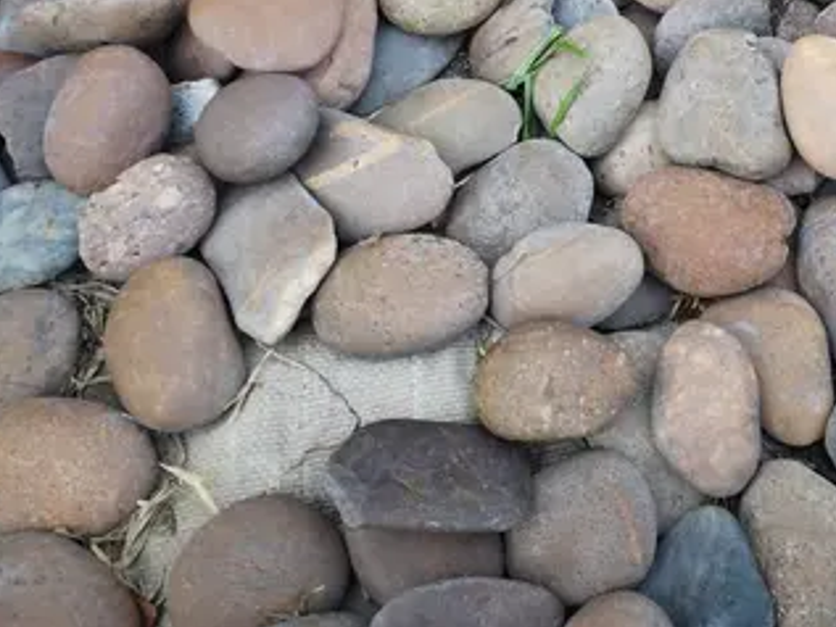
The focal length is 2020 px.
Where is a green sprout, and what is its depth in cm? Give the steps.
Pixel: (534, 72)
Edge pixels: (523, 138), (560, 27)
Size in pixels = √((560 - 523)² + (138 - 27)²) = 117 px
True size ≈ 3.7 cm
Depth = focal length · true size / size in pixels = 2020 · 3.7 / 117 = 63.9 cm
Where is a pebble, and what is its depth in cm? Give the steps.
Pixel: (431, 480)
Edge pixels: (328, 472), (534, 486)
Size in pixels = √((534 - 328)² + (486 - 472)²) = 206 px
True size ≈ 5.7 cm
Depth = focal length · true size / size in pixels = 2020 · 5.7 / 206 = 55.9 cm
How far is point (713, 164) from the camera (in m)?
0.628
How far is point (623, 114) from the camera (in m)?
0.638
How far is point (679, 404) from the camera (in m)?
0.585
